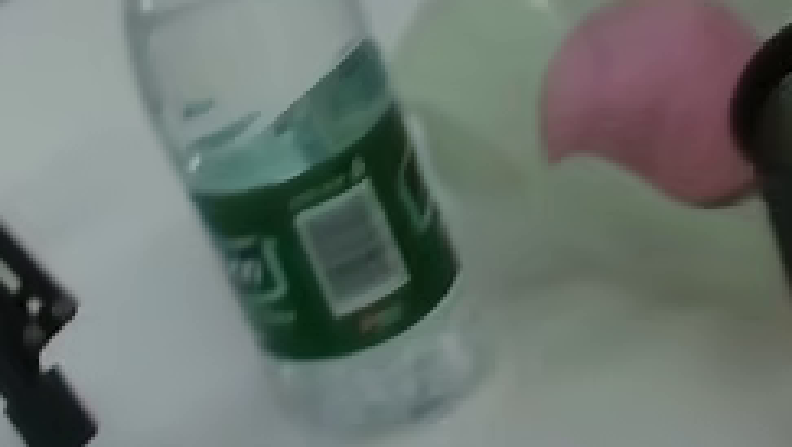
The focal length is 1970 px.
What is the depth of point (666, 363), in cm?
49.8
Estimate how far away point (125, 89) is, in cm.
79.5
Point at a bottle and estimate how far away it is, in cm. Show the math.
Pixel: (262, 76)
Opposite edges: (166, 142), (375, 51)
Size in the image = sqrt((375 - 166)**2 + (142 - 51)**2) = 228 px
Real size ~ 5.6 cm
Distance from the camera = focal length * real size / size in the image = 1970 * 5.6 / 228 = 48.4 cm
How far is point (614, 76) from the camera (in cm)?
52.9
